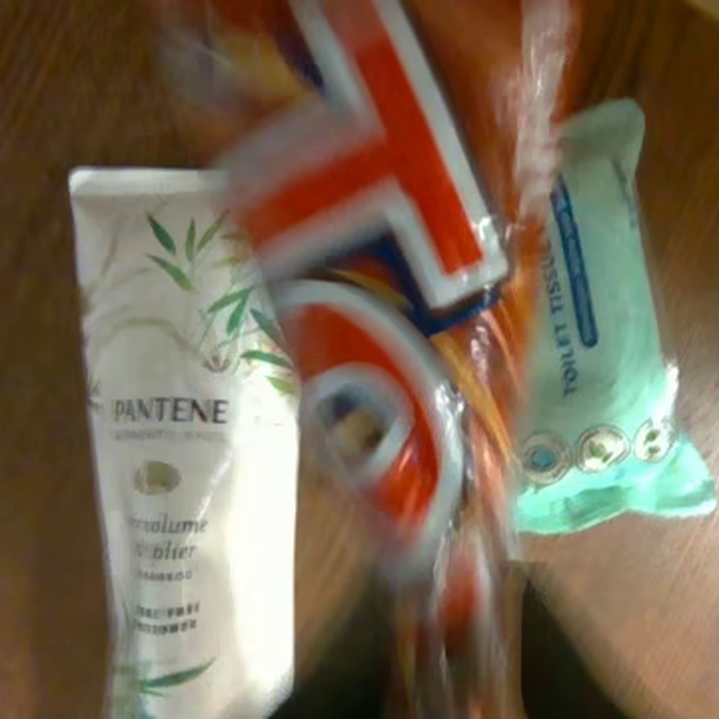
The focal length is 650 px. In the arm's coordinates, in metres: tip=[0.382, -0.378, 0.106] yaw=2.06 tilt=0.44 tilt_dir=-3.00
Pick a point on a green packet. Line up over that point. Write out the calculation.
Green packet: at (610, 460)
Spot straight below the gripper: (390, 459)
Offset right in the image ≈ 0.052 m
Offset up in the image ≈ 0.008 m
Image right, in the arm's axes = (cos(yaw), sin(yaw)) = (cos(2.06), sin(2.06)) = (-0.470, 0.883)
Image up, in the arm's axes = (-sin(yaw), cos(yaw)) = (-0.883, -0.470)
Move = offset right × image right + offset up × image up = 0.052 × (-0.470, 0.883) + 0.008 × (-0.883, -0.470) = (-0.032, 0.042) m
Goal = tip + move = (0.382, -0.378) + (-0.032, 0.042) = (0.350, -0.336) m
Distance to move = √((-0.032)² + 0.042²) = 0.053 m
Lined up already (within 0.02 m)? 0.053 ≥ 0.02, so no
